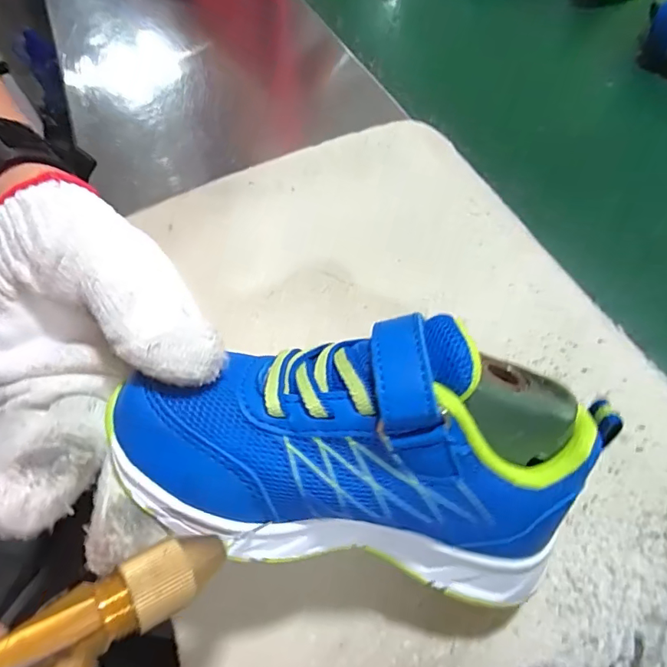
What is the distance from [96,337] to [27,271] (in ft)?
0.11

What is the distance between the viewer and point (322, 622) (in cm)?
18.6

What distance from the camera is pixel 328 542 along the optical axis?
0.16m

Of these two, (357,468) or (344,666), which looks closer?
(357,468)

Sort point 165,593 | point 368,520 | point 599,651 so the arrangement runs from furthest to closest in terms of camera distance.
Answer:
point 599,651
point 368,520
point 165,593

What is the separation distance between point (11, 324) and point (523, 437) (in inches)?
7.32

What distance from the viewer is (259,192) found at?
318 mm

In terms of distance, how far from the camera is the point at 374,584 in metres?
0.19

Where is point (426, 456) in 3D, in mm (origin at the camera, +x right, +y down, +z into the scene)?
(26, 34, 135)

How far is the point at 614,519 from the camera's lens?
0.646 feet

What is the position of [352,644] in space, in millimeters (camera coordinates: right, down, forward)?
(7, 116, 182)

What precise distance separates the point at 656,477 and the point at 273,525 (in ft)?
0.53

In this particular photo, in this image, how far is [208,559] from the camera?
0.439 feet

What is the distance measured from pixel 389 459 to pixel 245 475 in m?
0.04

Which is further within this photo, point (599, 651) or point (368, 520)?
point (599, 651)

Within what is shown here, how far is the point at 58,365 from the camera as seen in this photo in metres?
0.18

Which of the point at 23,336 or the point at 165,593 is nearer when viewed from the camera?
the point at 165,593

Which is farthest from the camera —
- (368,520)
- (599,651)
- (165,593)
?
(599,651)

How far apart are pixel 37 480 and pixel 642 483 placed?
0.723 feet

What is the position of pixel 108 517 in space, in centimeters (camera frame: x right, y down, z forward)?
(-6.5, 5.3, 14.2)

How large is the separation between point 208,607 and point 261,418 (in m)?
0.10

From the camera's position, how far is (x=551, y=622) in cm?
18.0

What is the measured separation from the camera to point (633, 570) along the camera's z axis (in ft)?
0.61
